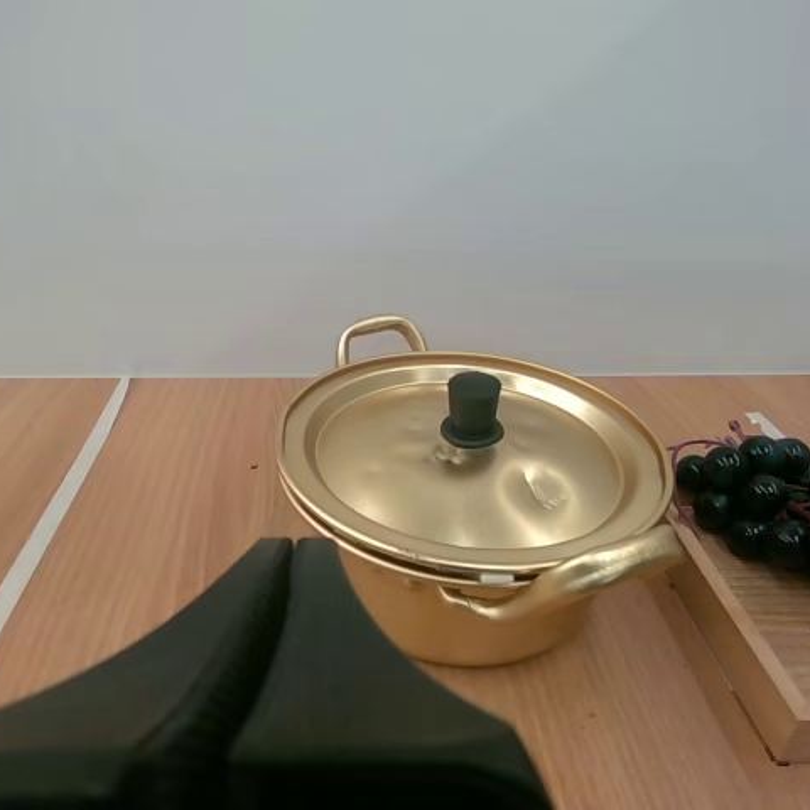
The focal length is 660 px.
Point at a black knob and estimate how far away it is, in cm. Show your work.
Position in the image: (473, 426)
Edges: (472, 372), (472, 448)
Size in pixels = 448 - 372 = 76 px
Real size: about 3.2 cm
Depth = focal length * real size / size in pixels = 660 * 3.2 / 76 = 27.8 cm
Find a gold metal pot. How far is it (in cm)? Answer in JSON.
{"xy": [486, 490], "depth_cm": 25.8}
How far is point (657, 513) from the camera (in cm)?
24.6
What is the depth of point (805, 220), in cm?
44.9
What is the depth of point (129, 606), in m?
0.298
